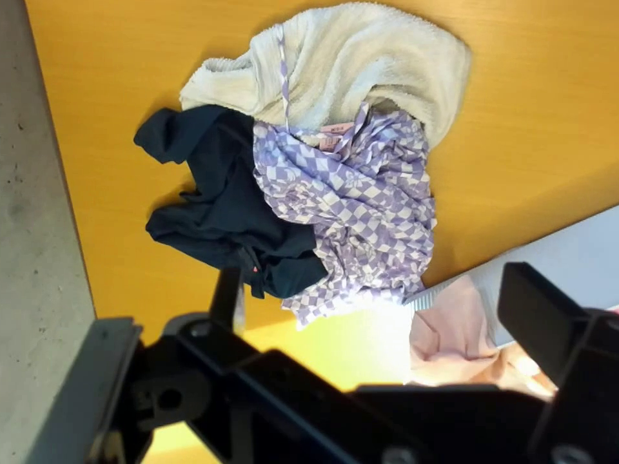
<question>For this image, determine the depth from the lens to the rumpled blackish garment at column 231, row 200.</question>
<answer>By my estimate, the rumpled blackish garment at column 231, row 200 is 61.6cm from the camera.</answer>
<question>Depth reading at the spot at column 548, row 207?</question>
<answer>The range from the camera to the spot at column 548, row 207 is 63.4cm.</answer>
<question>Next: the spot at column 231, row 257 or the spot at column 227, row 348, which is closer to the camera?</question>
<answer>Checking the spot at column 231, row 257 against the spot at column 227, row 348, the one with less depth is the spot at column 227, row 348.</answer>
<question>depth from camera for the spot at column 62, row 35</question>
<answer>The spot at column 62, row 35 lies at roughly 57.3cm from the camera.</answer>
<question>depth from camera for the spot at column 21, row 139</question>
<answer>In this image, the depth of the spot at column 21, row 139 is roughly 58.0cm.</answer>
